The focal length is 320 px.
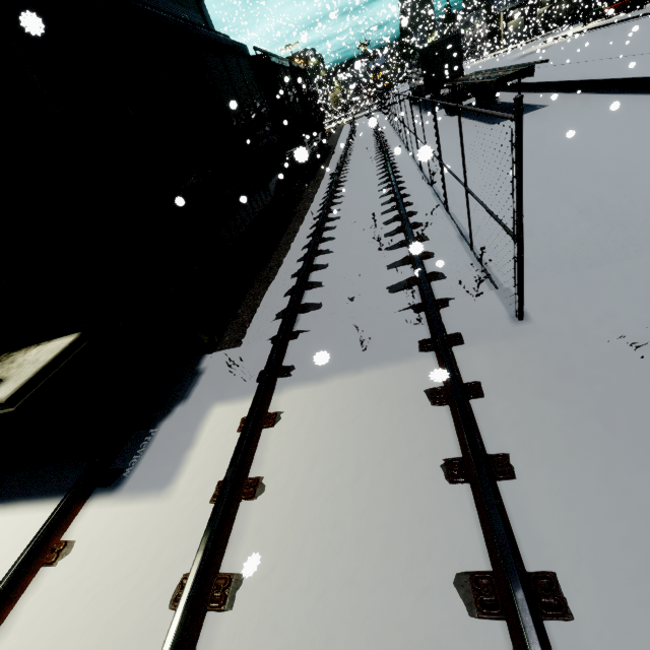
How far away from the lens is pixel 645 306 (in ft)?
10.2

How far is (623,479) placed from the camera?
6.82 feet

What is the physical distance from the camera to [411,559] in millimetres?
2111

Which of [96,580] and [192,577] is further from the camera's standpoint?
[96,580]

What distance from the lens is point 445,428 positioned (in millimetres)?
2779

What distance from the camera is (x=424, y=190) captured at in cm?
843

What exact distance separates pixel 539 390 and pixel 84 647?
4005 millimetres

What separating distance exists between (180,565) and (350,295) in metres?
3.96

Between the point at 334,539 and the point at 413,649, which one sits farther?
the point at 334,539

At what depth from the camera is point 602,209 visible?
5.36 meters

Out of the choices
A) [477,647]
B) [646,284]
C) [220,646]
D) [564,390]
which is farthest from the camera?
[646,284]

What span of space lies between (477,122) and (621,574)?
60.5 feet

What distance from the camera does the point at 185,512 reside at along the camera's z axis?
297 cm

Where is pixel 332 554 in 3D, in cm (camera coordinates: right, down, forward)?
(5, 161, 229)

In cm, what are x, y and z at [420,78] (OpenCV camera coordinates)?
(724, -1859, 2453)

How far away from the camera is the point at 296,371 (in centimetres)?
409

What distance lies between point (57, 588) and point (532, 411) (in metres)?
4.27

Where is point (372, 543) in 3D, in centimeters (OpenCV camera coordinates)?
(33, 152, 226)

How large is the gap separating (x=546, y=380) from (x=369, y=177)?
35.6 feet

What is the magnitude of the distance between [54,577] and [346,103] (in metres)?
85.0

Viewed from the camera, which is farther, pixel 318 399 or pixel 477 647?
pixel 318 399

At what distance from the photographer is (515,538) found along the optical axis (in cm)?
202

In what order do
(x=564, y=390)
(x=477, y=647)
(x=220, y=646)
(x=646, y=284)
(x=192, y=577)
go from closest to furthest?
1. (x=477, y=647)
2. (x=220, y=646)
3. (x=192, y=577)
4. (x=564, y=390)
5. (x=646, y=284)
